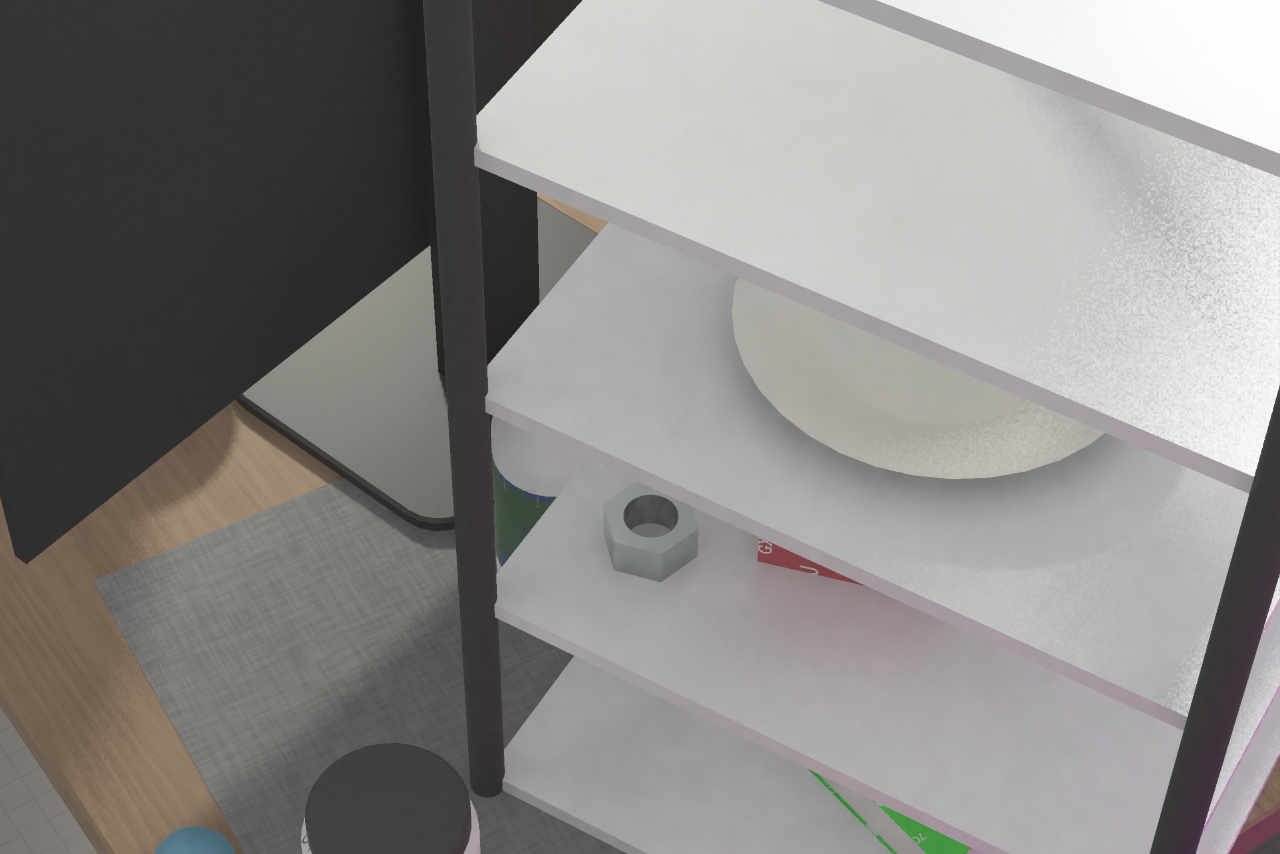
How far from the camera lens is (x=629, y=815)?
1.326 m

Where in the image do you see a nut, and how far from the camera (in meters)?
[648, 550], 1.229 meters

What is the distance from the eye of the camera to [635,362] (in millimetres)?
1143

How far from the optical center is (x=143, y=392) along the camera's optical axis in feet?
4.274

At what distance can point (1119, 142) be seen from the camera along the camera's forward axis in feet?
3.383

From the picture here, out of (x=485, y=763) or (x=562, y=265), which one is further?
(x=562, y=265)

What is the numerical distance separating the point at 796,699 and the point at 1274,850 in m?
1.020

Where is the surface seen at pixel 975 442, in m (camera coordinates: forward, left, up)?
(1.103, -0.132, -0.006)

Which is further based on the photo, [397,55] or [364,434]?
[364,434]

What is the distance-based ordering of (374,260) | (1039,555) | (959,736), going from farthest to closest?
(374,260) → (959,736) → (1039,555)

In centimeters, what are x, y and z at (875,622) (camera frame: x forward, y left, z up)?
(123.0, -10.4, -8.6)

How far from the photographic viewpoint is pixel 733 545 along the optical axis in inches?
49.50

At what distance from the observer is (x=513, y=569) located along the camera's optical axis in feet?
4.091

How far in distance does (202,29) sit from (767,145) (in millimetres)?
299

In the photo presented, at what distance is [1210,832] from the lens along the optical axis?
4.342ft

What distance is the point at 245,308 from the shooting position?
1.334 metres

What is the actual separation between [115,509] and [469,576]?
316 mm

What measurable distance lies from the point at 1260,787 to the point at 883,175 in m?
0.467
